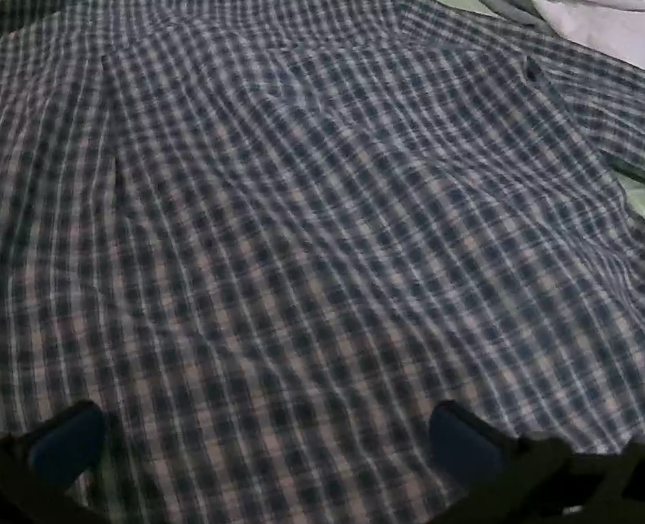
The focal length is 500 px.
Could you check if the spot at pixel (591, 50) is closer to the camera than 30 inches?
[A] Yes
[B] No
[A]

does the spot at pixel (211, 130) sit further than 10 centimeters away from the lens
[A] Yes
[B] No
[A]

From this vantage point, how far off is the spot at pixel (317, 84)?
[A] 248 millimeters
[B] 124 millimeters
[A]

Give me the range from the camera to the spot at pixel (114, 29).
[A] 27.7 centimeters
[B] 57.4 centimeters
[A]

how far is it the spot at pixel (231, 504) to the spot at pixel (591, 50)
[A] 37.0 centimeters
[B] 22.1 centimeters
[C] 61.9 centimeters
[A]

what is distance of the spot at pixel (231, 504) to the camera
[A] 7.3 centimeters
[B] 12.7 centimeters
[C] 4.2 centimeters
[B]

